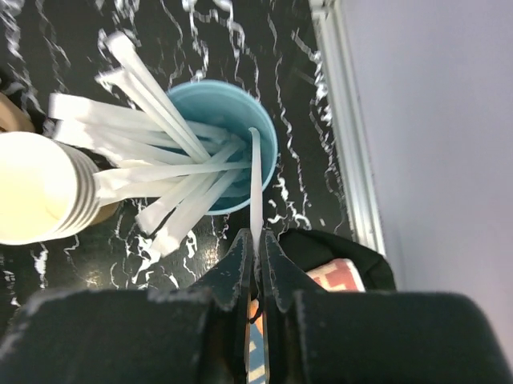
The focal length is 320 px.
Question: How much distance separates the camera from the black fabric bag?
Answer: 37.3cm

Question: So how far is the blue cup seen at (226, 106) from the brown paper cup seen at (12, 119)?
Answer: 22.1cm

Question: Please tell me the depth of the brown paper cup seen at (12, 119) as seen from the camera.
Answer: 31.4cm

